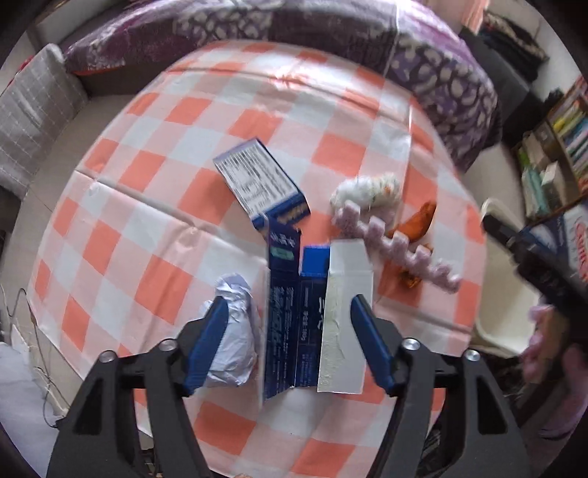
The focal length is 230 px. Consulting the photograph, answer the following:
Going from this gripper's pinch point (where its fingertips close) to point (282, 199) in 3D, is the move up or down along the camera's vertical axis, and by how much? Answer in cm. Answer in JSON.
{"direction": "up", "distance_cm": 7.7}

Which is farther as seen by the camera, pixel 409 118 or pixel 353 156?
pixel 409 118

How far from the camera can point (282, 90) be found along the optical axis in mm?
273

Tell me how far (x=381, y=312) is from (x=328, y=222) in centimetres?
10.7

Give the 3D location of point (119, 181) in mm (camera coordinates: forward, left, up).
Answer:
(231, 227, 82)

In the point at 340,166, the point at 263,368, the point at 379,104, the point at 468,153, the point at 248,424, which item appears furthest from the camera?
the point at 468,153

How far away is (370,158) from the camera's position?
0.254 meters

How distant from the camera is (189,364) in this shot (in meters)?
0.067

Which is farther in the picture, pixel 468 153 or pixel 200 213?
pixel 468 153

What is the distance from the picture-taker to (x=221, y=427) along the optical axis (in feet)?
0.540

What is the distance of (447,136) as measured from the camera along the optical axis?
0.372 metres

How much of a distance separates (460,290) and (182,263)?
0.317 meters

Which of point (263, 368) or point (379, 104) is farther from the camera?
point (379, 104)

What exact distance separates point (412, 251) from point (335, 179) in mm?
118

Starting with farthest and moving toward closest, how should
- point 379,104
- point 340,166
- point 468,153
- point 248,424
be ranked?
point 468,153 > point 379,104 > point 340,166 > point 248,424

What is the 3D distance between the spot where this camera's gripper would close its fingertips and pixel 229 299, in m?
0.057

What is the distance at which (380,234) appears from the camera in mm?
201

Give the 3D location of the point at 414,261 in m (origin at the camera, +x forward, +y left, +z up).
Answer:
(0.191, -0.118, -0.017)

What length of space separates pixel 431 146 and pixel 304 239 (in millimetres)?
267

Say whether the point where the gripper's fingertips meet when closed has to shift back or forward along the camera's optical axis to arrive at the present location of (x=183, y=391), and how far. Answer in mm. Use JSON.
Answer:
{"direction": "back", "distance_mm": 71}

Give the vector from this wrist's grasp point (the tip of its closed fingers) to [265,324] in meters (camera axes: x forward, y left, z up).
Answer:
(0.015, 0.016, -0.020)

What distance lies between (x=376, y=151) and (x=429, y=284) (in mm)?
174

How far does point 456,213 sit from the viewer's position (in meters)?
0.242

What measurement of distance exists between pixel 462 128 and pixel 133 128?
2.026 ft

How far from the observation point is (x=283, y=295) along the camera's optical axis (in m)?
0.167

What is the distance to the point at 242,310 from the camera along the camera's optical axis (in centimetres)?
16.4

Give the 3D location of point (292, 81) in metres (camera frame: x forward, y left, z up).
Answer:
(0.278, -0.004, 0.244)
